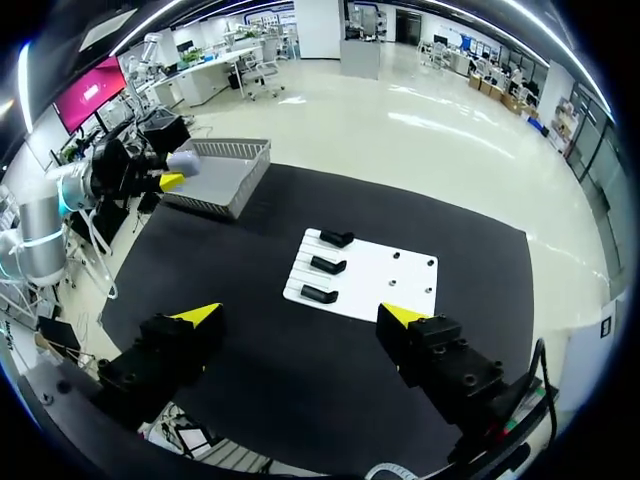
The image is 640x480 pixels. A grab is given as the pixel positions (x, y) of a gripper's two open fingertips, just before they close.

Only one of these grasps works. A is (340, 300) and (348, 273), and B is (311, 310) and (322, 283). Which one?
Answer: B

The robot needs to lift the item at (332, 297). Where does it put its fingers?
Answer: [[316, 307], [322, 286]]

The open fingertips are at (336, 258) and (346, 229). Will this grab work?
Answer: Yes

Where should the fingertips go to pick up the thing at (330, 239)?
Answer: [[315, 238], [357, 244]]

